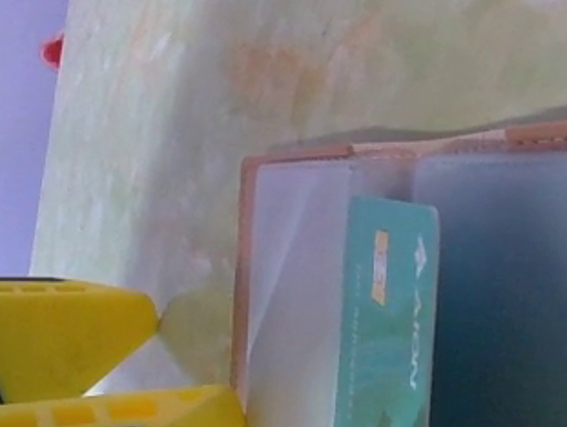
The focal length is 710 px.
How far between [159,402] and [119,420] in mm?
12

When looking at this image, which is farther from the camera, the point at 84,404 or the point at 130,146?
the point at 130,146

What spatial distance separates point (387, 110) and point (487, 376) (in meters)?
0.06

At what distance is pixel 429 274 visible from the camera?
9.2 centimetres

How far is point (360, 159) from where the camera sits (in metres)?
0.15

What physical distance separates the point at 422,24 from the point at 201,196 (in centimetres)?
12.3

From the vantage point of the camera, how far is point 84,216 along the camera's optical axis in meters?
0.42

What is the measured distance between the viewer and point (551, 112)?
10.3 cm

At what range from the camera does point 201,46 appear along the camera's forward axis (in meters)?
0.26

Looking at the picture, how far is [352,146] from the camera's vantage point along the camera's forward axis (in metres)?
0.16

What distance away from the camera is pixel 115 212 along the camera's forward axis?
1.160 ft

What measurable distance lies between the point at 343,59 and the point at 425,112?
3.9 centimetres

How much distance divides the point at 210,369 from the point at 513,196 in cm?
13.4

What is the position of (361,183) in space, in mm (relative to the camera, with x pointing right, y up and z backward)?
(16, 6, -146)

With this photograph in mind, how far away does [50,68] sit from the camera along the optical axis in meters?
0.66

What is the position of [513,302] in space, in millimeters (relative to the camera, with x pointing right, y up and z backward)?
(35, -13, -103)

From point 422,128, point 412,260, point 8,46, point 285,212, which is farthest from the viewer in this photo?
point 8,46

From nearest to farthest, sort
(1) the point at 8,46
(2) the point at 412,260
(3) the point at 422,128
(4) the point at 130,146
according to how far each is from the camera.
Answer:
(2) the point at 412,260 → (3) the point at 422,128 → (4) the point at 130,146 → (1) the point at 8,46

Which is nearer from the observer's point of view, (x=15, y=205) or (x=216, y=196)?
(x=216, y=196)

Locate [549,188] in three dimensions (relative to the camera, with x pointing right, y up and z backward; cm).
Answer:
(3.9, 0.4, -10.0)

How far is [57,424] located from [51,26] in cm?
56.6

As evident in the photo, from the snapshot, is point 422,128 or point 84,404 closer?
point 422,128

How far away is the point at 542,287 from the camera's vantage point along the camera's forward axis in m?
0.10
